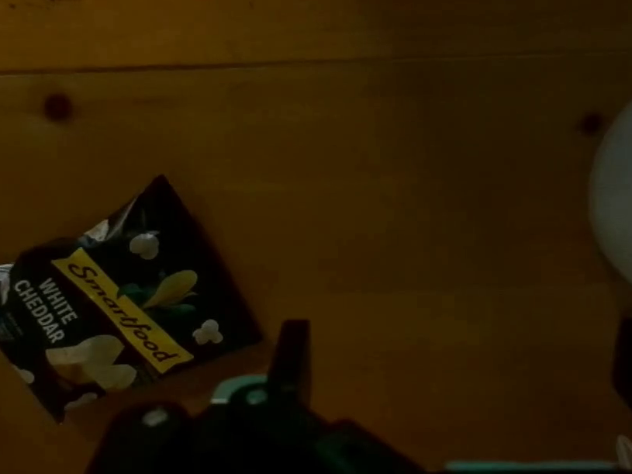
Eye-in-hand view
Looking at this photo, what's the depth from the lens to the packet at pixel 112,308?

around 36.8 centimeters

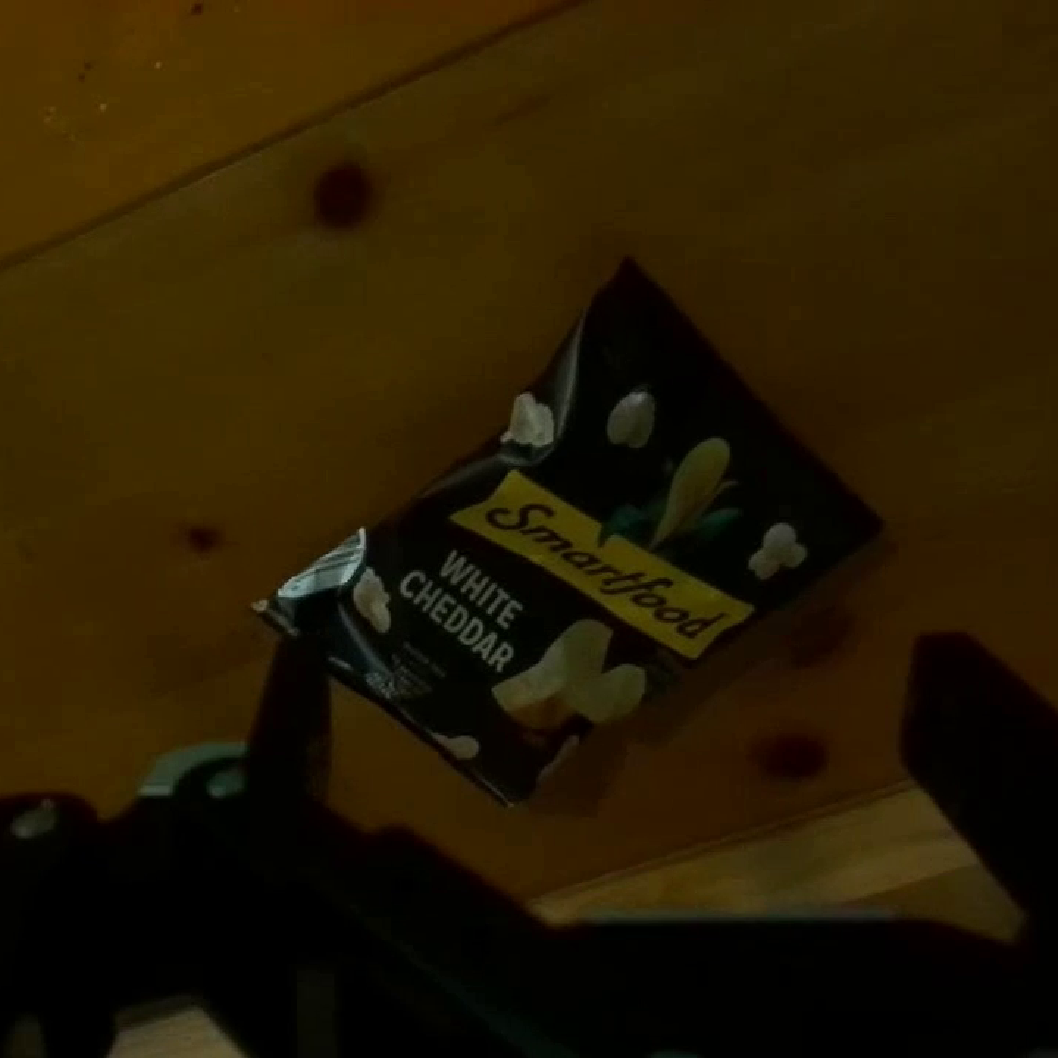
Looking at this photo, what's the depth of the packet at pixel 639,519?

around 31.9 centimeters

